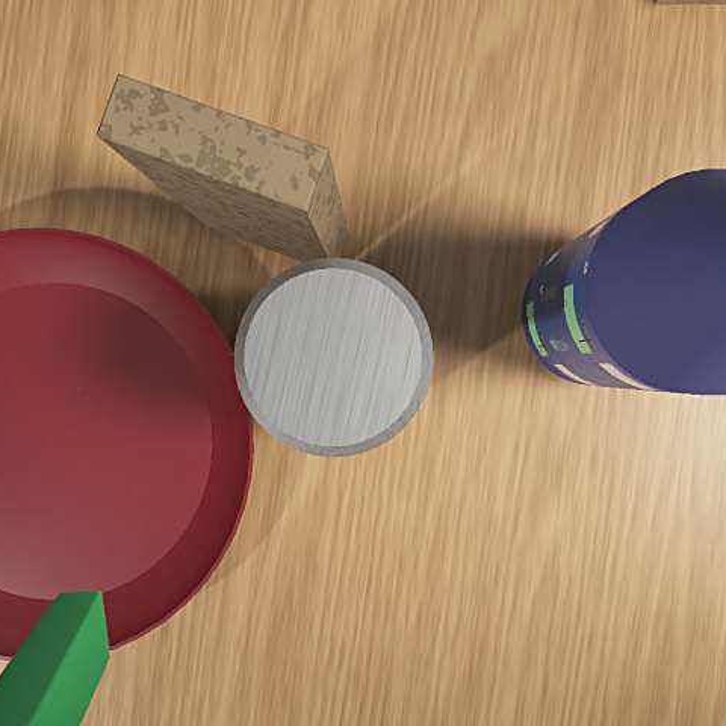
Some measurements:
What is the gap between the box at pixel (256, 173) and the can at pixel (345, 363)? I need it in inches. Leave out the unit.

0.4

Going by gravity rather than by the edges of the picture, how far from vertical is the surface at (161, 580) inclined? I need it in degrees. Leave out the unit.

53

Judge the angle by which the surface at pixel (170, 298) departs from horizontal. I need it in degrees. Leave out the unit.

41

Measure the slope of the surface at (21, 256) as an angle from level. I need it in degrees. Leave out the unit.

40

